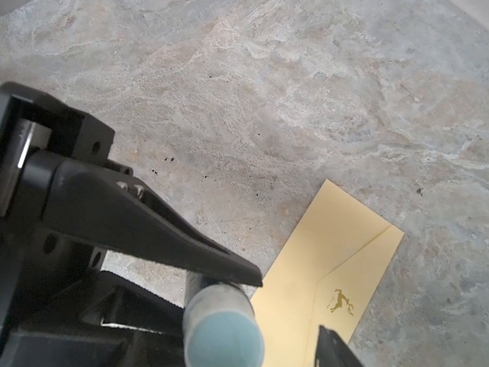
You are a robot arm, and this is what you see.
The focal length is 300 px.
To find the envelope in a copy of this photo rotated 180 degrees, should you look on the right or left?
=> left
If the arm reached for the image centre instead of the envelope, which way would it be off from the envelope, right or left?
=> left
